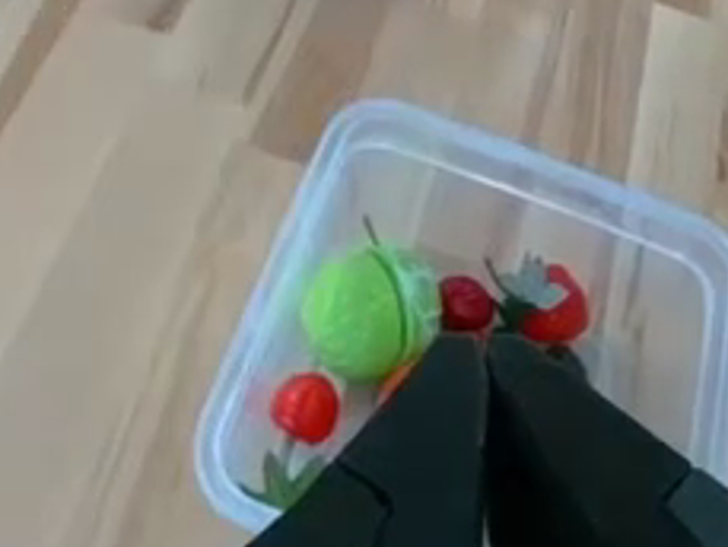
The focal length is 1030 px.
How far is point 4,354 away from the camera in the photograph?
0.384 meters

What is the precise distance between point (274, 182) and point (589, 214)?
133 mm

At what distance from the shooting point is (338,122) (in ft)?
1.505

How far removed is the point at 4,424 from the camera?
0.372 metres

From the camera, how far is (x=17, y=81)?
0.440 meters

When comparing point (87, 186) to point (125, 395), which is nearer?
point (125, 395)

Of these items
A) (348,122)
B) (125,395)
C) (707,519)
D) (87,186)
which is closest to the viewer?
(707,519)

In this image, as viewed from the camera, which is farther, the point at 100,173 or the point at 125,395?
the point at 100,173

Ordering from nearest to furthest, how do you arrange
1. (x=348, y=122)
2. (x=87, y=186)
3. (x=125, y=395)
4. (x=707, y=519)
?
(x=707, y=519) < (x=125, y=395) < (x=87, y=186) < (x=348, y=122)

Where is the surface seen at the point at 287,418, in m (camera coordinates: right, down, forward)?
(-0.028, 0.053, 0.384)

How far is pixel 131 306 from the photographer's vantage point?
402 millimetres

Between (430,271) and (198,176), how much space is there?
107mm

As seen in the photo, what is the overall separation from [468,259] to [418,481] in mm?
372

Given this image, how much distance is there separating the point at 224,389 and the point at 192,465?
0.096 ft

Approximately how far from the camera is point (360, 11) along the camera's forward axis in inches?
19.56

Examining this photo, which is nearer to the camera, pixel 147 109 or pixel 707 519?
pixel 707 519

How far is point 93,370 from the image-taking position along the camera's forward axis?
0.387 m

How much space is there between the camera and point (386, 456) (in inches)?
2.99

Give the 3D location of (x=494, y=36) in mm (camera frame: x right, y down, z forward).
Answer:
(65, -118, 505)

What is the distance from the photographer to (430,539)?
0.064 m

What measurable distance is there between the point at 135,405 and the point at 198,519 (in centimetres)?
4.8

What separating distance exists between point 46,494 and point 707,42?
390 millimetres

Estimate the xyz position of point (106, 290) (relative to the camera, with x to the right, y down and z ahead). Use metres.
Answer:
(-0.099, 0.006, 0.403)
